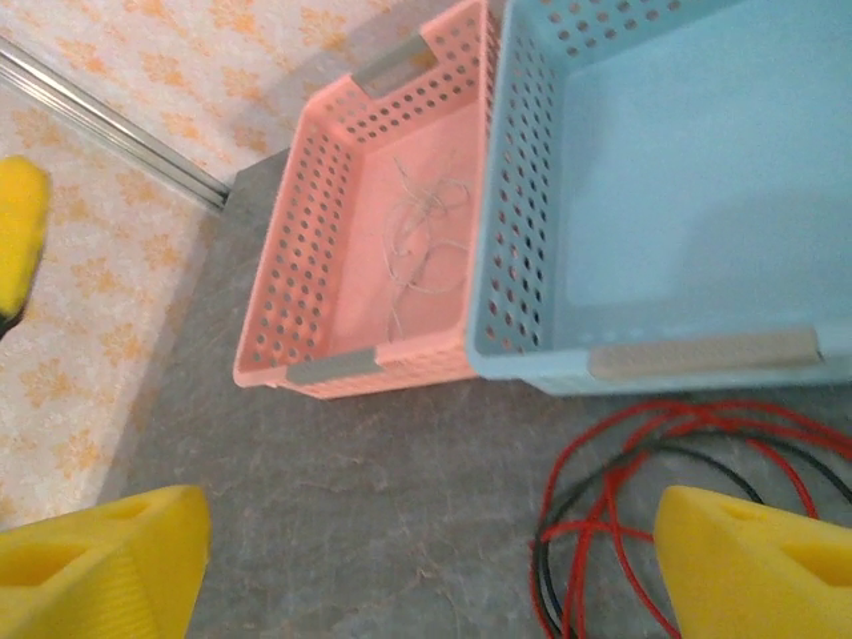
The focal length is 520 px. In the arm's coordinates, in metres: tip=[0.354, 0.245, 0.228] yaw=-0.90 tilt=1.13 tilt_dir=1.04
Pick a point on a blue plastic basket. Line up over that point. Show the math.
Blue plastic basket: pixel (667, 233)
Where the gripper would land: (709, 582)
Gap right in the image ≈ 0.026 m, after correcting for the viewing angle (in raw pixels, the point is left of the landing spot)
Gap up in the image ≈ 0.186 m
Image right, in the arm's axes = (cos(yaw), sin(yaw)) = (cos(-0.90), sin(-0.90)) = (0.622, -0.783)
Image up, in the arm's axes = (-sin(yaw), cos(yaw)) = (0.783, 0.622)
Move = gap right · image right + gap up · image up = 0.026 · (0.622, -0.783) + 0.186 · (0.783, 0.622) = (0.162, 0.095) m
Goal = tip + move = (0.354, 0.245) + (0.162, 0.095) = (0.516, 0.340) m
Length of the move = √(0.162² + 0.095²) = 0.188 m
Lined up before moving (within 0.02 m)? 0.188 ≥ 0.02, so no
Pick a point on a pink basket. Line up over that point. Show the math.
Pink basket: pixel (326, 305)
Where the gripper would land: (709, 582)
Gap right in the image ≈ -0.253 m
Gap up in the image ≈ 0.233 m
Image right, in the arm's axes = (cos(yaw), sin(yaw)) = (cos(-0.90), sin(-0.90)) = (0.622, -0.783)
Image up, in the arm's axes = (-sin(yaw), cos(yaw)) = (0.783, 0.622)
Move = gap right · image right + gap up · image up = -0.253 · (0.622, -0.783) + 0.233 · (0.783, 0.622) = (0.025, 0.343) m
Goal = tip + move = (0.354, 0.245) + (0.025, 0.343) = (0.379, 0.588) m
Length of the move = √(0.025² + 0.343²) = 0.344 m
Lined up before moving (within 0.02 m)? 0.344 ≥ 0.02, so no
